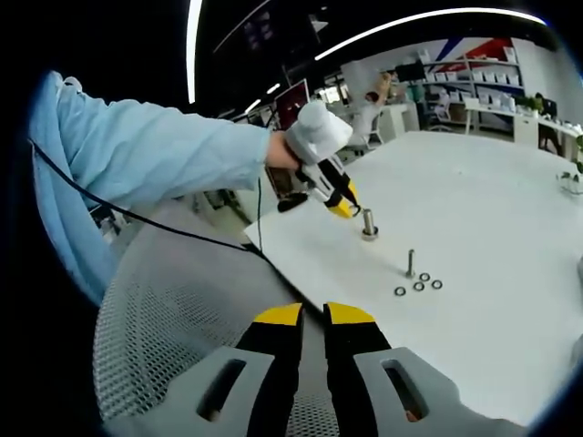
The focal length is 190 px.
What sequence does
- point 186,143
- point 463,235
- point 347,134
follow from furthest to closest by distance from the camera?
point 463,235
point 347,134
point 186,143

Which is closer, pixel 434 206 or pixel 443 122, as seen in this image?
pixel 434 206

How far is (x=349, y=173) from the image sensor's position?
0.756 metres

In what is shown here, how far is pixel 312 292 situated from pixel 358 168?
58.4 centimetres

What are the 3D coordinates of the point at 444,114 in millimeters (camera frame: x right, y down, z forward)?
(3205, -2405, 3047)

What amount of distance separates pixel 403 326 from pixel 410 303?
0.132ft

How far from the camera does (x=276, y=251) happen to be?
485 mm

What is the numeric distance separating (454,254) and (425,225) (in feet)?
0.344

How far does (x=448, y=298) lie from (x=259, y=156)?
1.189ft

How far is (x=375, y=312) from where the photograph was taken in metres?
0.256

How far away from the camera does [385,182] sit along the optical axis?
58.6 centimetres

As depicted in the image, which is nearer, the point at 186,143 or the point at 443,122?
the point at 186,143

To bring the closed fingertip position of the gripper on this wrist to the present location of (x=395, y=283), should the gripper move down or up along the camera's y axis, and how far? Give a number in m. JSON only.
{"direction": "down", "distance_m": 0.051}

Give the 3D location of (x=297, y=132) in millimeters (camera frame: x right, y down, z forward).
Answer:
(-8, -120, 249)

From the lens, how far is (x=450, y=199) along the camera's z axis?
39.4 centimetres

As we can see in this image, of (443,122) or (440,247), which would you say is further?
(443,122)

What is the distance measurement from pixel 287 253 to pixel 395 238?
253mm

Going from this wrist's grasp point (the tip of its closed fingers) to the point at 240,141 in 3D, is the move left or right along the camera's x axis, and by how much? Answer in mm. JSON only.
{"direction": "left", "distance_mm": 102}

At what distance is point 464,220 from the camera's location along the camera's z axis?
1.048 ft

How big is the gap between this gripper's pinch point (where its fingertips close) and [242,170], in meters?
0.218

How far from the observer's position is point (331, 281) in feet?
1.127

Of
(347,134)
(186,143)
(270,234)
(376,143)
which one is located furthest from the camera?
(376,143)

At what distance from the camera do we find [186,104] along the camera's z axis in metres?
3.553

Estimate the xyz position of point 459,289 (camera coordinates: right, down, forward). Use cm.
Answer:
(24.5, 11.1, 21.5)

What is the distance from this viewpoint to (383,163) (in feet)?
2.392

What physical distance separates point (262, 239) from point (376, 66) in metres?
5.547

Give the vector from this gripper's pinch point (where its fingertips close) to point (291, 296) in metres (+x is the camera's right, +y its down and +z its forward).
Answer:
(-0.034, 0.095, 0.231)
